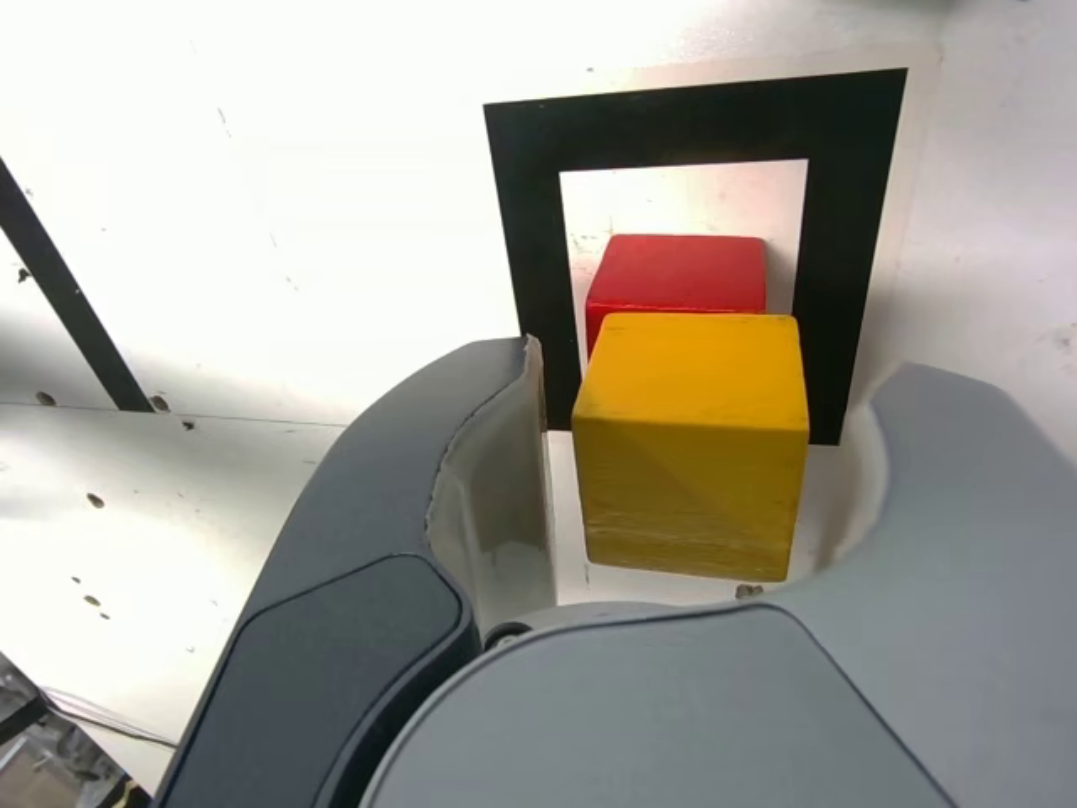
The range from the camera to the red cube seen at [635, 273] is 6.3 inches.
